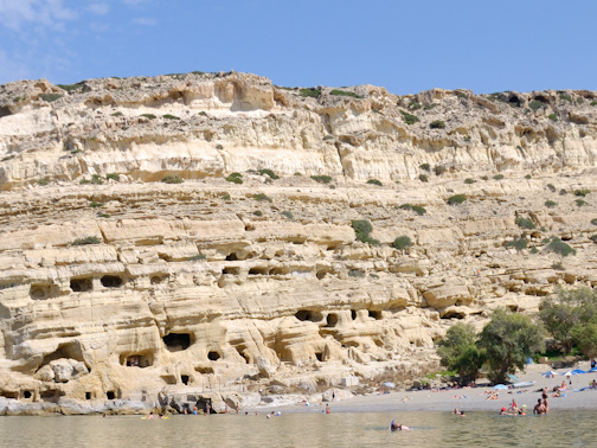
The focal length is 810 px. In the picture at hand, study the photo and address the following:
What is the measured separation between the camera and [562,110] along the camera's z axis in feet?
200

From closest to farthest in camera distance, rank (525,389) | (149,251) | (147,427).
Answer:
(147,427) < (525,389) < (149,251)

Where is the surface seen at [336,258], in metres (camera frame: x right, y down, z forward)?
(1.99, 1.81, 42.00)

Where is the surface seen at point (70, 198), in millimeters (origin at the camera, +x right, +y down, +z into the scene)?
(-11614, -1289, 41870)

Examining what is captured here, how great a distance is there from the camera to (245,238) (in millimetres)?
39600

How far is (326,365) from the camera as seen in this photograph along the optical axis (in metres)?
36.1

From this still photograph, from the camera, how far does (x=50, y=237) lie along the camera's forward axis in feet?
123

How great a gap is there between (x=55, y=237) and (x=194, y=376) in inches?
375

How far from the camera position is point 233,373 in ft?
114

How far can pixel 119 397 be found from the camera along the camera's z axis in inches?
1301

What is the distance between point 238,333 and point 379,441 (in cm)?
2104

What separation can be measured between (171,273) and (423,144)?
24900mm

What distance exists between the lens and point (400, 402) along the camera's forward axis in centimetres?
2986

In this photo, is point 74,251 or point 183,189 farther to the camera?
point 183,189

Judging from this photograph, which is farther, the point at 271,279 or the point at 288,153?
the point at 288,153

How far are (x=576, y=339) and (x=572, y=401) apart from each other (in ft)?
39.7

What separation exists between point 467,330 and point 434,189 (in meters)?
17.2

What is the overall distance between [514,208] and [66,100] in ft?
94.5

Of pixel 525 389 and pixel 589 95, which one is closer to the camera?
pixel 525 389

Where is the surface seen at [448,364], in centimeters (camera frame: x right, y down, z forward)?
(669, 626, 3606)

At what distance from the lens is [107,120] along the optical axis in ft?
158

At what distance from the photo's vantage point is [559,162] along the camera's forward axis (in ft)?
187

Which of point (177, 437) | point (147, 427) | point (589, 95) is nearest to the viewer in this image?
point (177, 437)
